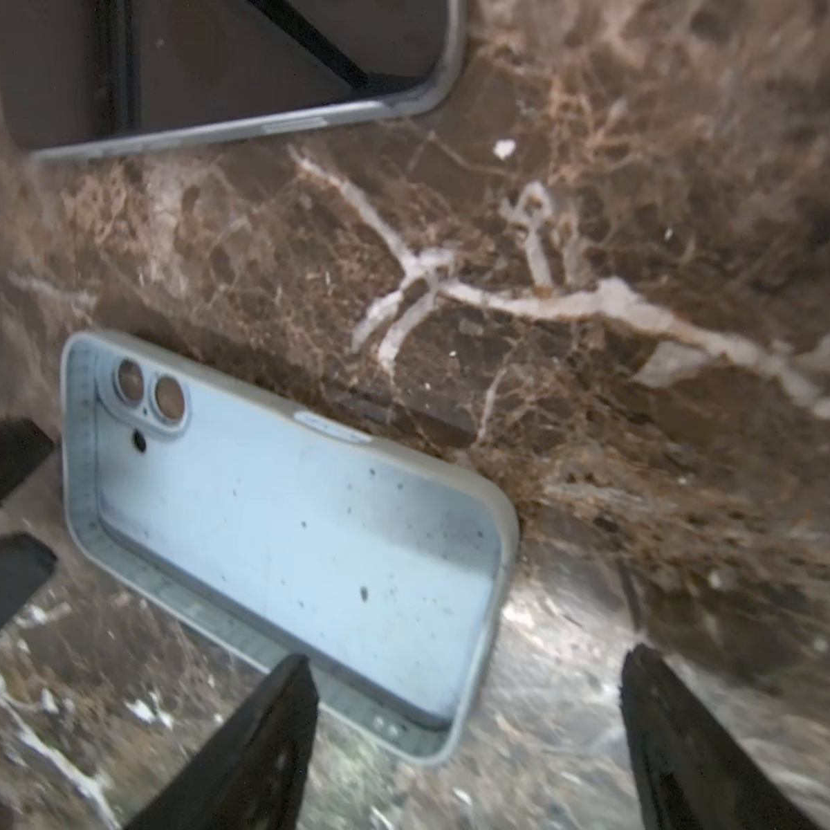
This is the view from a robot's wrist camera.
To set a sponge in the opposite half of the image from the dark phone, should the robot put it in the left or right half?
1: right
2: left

1: right

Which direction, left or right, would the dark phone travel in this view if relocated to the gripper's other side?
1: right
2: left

1: right

